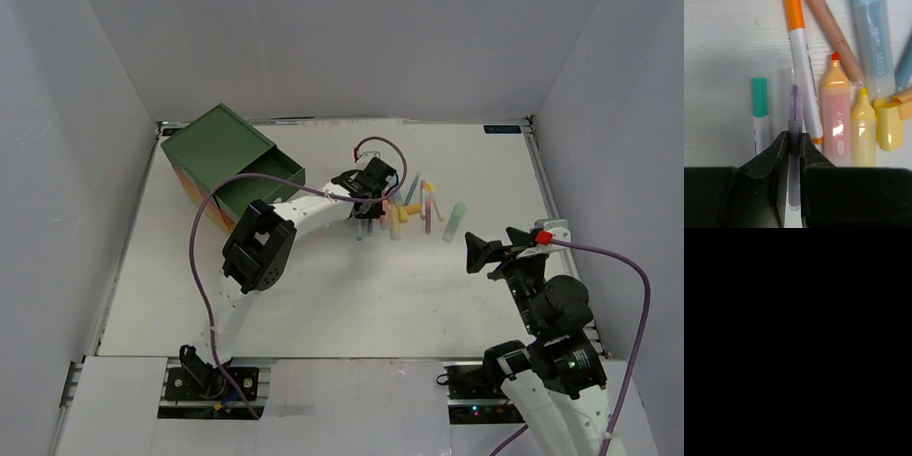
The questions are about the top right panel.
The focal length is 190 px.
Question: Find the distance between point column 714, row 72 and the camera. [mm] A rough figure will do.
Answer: Roughly 143 mm.

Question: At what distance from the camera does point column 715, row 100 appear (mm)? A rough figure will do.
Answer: Looks like 148 mm.

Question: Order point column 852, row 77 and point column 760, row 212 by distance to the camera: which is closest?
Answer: Point column 760, row 212 is nearer.

